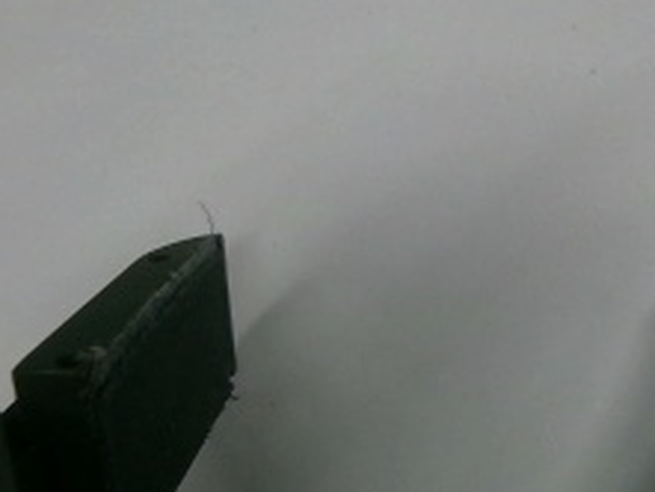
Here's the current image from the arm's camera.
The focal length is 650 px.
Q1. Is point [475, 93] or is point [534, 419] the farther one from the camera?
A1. Point [475, 93]

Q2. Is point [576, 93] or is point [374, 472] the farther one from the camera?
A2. Point [576, 93]

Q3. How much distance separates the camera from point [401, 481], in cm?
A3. Approximately 9.8 centimetres

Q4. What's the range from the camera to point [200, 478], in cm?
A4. Approximately 10.4 centimetres

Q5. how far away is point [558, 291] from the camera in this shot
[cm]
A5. Approximately 10.8 centimetres

